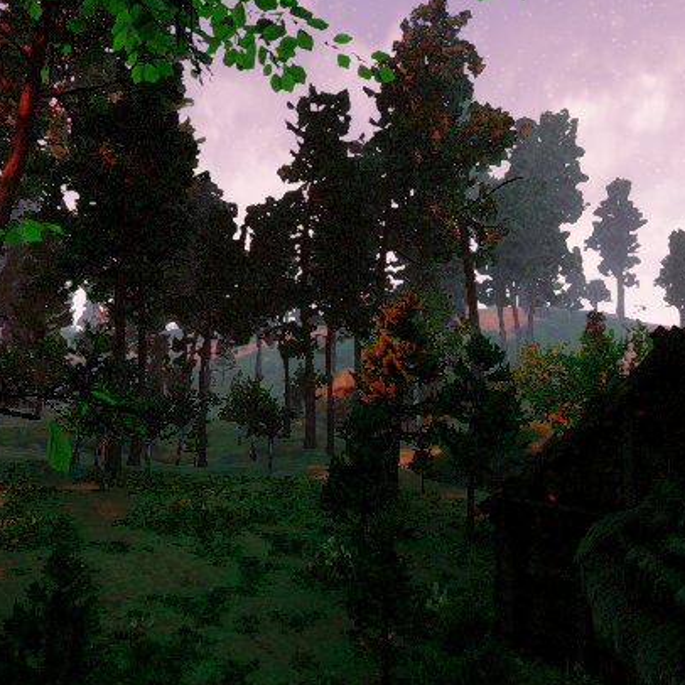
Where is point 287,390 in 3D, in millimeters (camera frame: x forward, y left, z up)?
(57091, 6058, -4948)

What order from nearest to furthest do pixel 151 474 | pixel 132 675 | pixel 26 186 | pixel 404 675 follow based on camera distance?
pixel 132 675
pixel 404 675
pixel 151 474
pixel 26 186

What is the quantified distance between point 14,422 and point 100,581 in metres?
45.1

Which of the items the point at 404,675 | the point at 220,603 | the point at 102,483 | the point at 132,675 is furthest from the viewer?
the point at 102,483

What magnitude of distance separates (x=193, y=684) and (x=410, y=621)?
6.92 metres

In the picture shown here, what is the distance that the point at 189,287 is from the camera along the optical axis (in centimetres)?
6755

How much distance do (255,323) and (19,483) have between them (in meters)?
33.7

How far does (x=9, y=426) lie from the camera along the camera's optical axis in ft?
157

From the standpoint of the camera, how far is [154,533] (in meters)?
23.2

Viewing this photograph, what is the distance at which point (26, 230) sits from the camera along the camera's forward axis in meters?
5.34

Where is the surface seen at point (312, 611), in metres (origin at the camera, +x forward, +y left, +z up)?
(16.92, 1.00, -8.13)

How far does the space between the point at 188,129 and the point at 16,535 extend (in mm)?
68387

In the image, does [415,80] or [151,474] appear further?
[415,80]

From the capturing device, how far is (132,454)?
40.7m

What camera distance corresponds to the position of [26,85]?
32.0 metres

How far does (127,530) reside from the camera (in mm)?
23431

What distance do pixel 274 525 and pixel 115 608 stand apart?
1107 centimetres

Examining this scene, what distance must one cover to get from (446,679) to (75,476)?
2712cm

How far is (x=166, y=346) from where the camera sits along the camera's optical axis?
72744 millimetres

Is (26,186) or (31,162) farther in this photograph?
(26,186)

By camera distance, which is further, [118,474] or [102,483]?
[118,474]

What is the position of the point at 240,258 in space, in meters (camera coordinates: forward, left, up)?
(50.31, 9.91, 8.04)

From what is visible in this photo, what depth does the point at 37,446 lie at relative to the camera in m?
45.9
